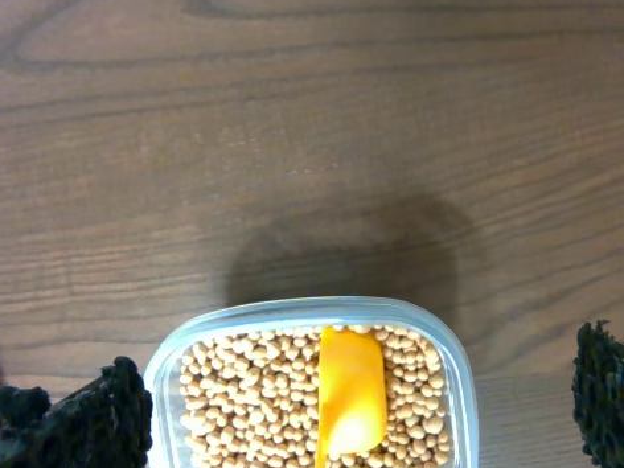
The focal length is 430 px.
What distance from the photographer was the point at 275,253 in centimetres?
28.0

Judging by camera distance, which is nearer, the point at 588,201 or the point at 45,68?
the point at 588,201

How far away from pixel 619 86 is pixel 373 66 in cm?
14.9

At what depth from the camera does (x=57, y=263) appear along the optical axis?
0.301 meters

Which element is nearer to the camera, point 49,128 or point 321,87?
point 321,87

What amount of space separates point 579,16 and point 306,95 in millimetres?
171

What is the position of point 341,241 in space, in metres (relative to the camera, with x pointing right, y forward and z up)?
(0.020, 0.273, -0.005)

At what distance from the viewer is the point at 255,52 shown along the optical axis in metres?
0.270

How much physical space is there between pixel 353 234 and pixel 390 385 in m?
0.095

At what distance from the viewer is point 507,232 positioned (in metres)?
0.258

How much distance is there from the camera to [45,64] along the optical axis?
0.954 feet

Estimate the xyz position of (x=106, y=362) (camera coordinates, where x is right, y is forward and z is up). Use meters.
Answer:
(-0.139, 0.303, -0.088)

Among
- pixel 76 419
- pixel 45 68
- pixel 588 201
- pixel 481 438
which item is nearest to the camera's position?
pixel 76 419

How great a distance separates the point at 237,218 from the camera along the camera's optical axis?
0.281 meters

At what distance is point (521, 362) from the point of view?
0.863 ft

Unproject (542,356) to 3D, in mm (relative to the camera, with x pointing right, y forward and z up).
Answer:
(147, 261, -78)

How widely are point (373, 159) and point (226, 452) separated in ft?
0.605

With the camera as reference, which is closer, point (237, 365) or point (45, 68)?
point (237, 365)

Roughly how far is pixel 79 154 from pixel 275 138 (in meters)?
0.131

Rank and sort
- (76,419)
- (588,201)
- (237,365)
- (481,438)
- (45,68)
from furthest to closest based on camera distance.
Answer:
(45,68)
(481,438)
(588,201)
(237,365)
(76,419)

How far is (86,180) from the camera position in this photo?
11.55 inches

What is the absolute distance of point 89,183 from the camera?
0.962ft

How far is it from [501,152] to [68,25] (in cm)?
28.8
